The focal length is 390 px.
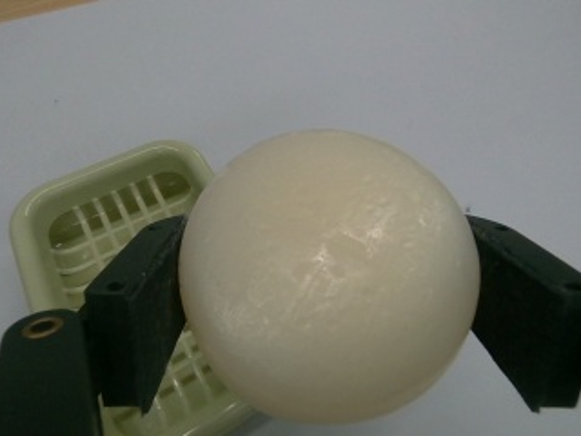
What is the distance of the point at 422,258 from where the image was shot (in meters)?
0.073

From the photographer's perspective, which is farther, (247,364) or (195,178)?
(195,178)

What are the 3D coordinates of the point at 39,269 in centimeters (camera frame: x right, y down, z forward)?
(-9.6, 2.0, 14.6)

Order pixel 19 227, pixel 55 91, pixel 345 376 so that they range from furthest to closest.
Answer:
1. pixel 55 91
2. pixel 19 227
3. pixel 345 376

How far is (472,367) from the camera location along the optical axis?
17.3 centimetres

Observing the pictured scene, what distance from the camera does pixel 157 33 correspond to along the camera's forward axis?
0.267 m

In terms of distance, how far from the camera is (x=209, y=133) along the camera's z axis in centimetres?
22.7

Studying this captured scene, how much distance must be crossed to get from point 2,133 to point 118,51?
0.089 meters

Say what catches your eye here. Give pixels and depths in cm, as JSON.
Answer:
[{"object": "cream ball", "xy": [329, 273], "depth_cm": 6.9}, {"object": "pale green slotted tray", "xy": [113, 218], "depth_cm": 17.6}]

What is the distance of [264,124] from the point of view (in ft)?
0.765

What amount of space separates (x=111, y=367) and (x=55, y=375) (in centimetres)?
1.4

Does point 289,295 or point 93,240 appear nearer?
point 289,295

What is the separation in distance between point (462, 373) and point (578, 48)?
0.272 m

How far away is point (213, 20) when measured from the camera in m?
0.279

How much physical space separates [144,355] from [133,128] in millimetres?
184

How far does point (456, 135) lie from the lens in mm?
242

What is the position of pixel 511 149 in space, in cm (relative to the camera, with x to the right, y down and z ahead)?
(13.2, -4.1, 23.9)

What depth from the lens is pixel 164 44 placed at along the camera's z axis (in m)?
0.262
